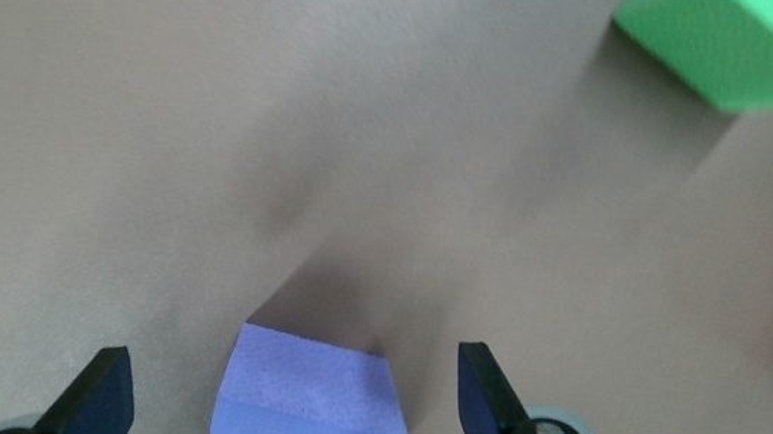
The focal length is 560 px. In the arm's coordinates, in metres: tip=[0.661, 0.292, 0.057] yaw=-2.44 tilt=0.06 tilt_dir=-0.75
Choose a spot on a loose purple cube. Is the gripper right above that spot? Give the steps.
Loose purple cube: pixel (303, 430)
Going straight down, the gripper lands at: (304, 294)
Gap right in the image ≈ 0.002 m
Gap up in the image ≈ -0.025 m
Image right, in the arm's axes = (cos(yaw), sin(yaw)) = (cos(-2.44), sin(-2.44)) = (-0.764, -0.645)
Image up, in the arm's axes = (-sin(yaw), cos(yaw)) = (0.645, -0.764)
Move = gap right · image right + gap up · image up = 0.002 · (-0.764, -0.645) + (-0.025) · (0.645, -0.764) = (-0.018, 0.018) m
Goal = tip + move = (0.661, 0.292) + (-0.018, 0.018) = (0.643, 0.310) m
Distance to move = √((-0.018)² + 0.018²) = 0.025 m
Lined up (within 0.02 m)? 0.025 ≥ 0.02, so no
